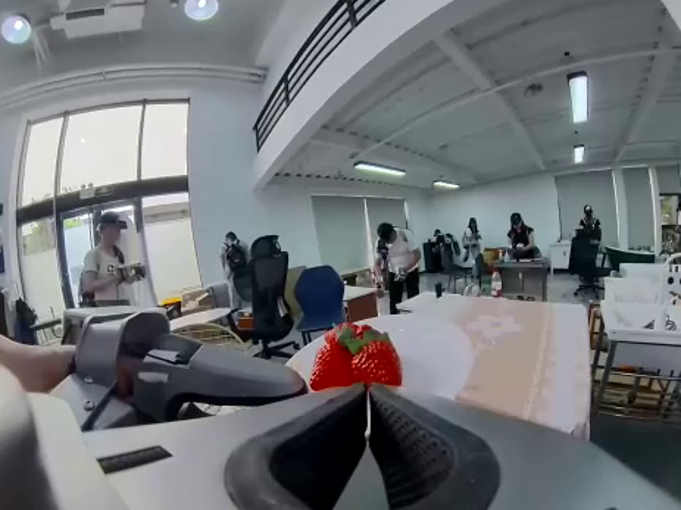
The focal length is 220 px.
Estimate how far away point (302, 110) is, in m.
2.077
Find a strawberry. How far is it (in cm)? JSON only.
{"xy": [355, 359], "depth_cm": 14.2}
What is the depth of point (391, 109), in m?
2.384
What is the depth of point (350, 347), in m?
0.146
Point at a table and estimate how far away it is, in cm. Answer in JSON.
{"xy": [509, 347], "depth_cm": 52.0}
